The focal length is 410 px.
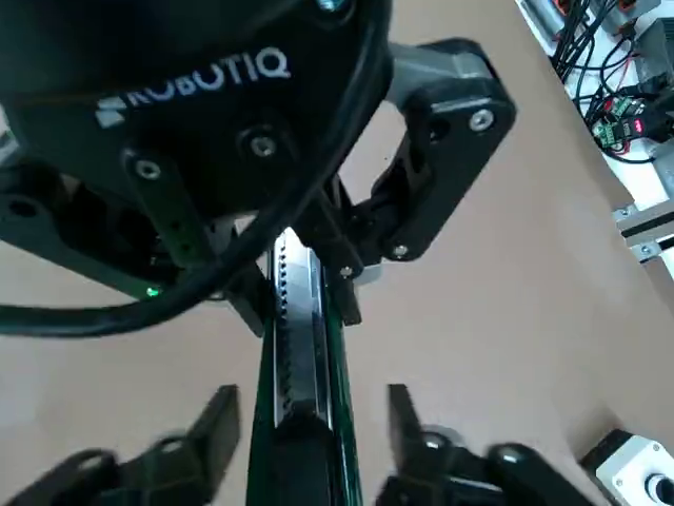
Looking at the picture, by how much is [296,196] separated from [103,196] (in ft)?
0.183

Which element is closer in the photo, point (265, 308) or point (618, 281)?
point (265, 308)

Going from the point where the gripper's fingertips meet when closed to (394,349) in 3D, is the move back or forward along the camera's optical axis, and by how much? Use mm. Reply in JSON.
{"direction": "forward", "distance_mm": 388}

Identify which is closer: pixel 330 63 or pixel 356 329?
pixel 330 63

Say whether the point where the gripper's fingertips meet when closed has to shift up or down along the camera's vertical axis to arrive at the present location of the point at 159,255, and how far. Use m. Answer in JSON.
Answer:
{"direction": "up", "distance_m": 0.054}

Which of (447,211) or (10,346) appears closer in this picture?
(447,211)

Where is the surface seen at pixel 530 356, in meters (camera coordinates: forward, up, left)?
(0.538, -0.135, -0.254)

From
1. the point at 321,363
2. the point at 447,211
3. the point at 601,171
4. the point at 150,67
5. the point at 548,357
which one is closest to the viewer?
the point at 150,67

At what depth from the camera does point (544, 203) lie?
58.6cm

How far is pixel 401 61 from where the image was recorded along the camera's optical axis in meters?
0.087

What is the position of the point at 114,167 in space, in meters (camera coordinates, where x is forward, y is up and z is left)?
(0.092, 0.020, 0.051)

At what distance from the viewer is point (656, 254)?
0.565 metres

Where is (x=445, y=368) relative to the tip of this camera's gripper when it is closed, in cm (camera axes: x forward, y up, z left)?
(38.1, -9.5, -15.0)

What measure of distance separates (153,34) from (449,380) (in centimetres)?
53.5

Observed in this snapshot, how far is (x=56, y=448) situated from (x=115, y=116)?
61.3cm

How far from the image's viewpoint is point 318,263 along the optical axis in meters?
0.168

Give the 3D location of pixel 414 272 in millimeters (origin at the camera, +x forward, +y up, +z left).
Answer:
(566, -24, -105)

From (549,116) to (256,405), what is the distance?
65.1 centimetres

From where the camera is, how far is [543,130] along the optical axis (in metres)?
0.612

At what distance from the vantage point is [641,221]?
0.553m

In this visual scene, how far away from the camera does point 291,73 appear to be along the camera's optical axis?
0.079 meters

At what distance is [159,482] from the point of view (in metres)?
0.087

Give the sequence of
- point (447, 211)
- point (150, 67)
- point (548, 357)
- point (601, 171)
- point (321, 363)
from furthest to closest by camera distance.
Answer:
point (601, 171), point (548, 357), point (321, 363), point (447, 211), point (150, 67)

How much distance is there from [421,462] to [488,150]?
7.6cm

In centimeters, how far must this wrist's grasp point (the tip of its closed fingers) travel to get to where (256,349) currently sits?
41.3

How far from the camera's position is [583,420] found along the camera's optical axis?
1.701 ft

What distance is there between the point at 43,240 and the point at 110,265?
0.017 meters
